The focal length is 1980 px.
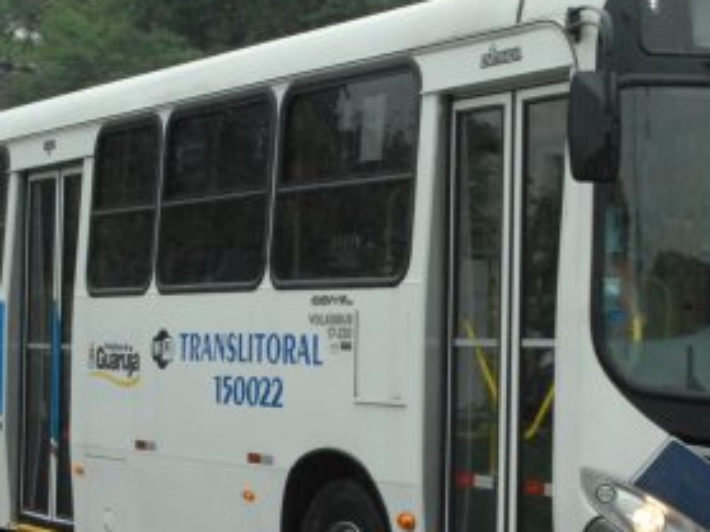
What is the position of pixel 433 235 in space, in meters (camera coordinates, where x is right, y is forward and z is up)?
(0.35, 8.86, 0.14)

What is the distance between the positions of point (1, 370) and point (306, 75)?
14.2ft

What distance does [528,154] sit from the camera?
8.38 m

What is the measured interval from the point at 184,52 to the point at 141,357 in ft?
139

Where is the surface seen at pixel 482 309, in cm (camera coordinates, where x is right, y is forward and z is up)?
(55, 863, -19)

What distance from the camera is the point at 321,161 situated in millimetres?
9899

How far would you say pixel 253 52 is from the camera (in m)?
10.6

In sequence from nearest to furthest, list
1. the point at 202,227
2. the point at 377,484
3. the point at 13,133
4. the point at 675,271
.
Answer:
the point at 675,271 < the point at 377,484 < the point at 202,227 < the point at 13,133

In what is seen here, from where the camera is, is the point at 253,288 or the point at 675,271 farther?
the point at 253,288

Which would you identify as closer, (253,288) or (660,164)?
(660,164)

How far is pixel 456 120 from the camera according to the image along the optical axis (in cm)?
890

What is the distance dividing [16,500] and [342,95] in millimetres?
4729

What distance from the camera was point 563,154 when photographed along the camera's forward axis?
26.6 feet

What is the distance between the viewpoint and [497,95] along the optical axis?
8.62m

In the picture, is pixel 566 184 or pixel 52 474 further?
pixel 52 474

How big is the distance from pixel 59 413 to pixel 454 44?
494cm

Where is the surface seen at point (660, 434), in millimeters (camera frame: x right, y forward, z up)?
(1170, 7547, -643)

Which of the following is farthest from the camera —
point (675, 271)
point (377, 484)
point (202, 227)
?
point (202, 227)

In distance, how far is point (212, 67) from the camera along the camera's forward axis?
36.3ft

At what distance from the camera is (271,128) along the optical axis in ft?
33.9

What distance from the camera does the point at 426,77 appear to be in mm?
9013

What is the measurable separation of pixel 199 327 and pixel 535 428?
3.24 m

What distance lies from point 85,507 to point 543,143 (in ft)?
16.5
